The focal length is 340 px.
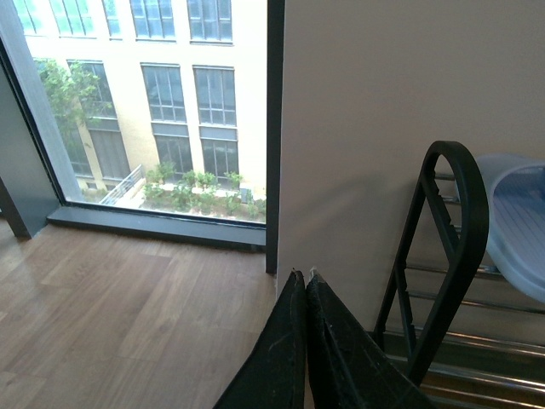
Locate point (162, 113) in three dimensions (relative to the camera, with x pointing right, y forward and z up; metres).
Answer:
(-0.296, 0.914, 0.257)

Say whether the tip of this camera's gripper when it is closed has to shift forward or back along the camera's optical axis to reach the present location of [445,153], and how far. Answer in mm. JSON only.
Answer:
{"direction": "forward", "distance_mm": 248}

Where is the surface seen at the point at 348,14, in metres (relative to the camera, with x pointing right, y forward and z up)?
(0.085, 0.376, 0.217)

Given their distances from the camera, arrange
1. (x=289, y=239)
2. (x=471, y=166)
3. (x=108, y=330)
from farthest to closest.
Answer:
(x=108, y=330), (x=289, y=239), (x=471, y=166)

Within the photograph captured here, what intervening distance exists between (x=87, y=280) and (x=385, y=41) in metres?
0.943

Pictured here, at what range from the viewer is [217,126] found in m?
0.901

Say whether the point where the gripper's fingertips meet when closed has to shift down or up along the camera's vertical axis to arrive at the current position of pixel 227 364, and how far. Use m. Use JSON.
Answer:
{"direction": "down", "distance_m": 0.320}

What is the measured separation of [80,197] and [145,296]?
0.484 m

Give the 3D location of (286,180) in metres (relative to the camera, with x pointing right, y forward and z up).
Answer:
(0.022, 0.512, 0.043)

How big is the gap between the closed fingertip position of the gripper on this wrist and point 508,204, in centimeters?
35.9

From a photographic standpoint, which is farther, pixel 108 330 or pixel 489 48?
pixel 108 330

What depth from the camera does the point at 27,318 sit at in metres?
0.844

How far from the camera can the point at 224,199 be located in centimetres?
106.2

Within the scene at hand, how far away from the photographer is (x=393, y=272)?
0.516 meters

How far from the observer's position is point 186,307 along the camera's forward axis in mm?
877

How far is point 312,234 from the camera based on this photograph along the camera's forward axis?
0.558m

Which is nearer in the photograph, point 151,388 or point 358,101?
point 358,101

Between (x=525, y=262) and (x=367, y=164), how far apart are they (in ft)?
0.785

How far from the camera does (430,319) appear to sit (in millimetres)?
336

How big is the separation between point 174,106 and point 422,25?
2.203ft

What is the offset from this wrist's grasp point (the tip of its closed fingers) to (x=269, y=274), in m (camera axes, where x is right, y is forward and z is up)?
(-0.017, 0.880, -0.167)

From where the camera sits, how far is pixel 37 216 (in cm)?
108.1

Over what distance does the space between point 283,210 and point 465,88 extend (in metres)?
0.295

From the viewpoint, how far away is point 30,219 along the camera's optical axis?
1055 millimetres

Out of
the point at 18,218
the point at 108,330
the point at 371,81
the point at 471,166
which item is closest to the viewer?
the point at 471,166

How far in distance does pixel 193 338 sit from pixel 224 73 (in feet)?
2.061

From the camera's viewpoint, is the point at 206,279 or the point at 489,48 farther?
the point at 206,279
